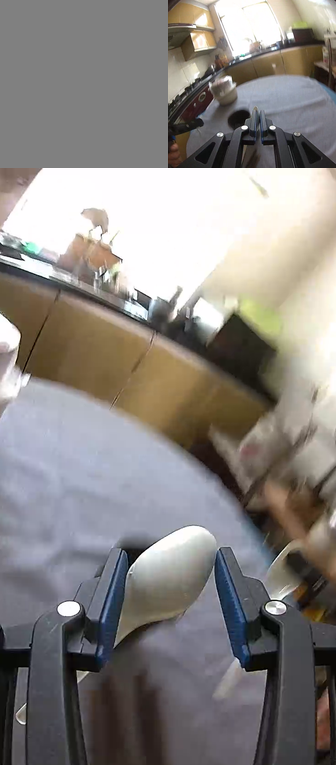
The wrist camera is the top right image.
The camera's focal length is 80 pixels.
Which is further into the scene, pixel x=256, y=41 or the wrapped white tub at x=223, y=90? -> pixel x=256, y=41
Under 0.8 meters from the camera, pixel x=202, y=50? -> no
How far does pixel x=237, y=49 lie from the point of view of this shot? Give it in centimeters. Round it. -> about 164 centimeters
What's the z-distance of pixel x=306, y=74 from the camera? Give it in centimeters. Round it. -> about 106 centimeters
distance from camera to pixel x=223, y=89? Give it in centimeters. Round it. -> about 46 centimeters
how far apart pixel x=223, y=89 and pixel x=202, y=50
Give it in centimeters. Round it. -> about 115 centimeters
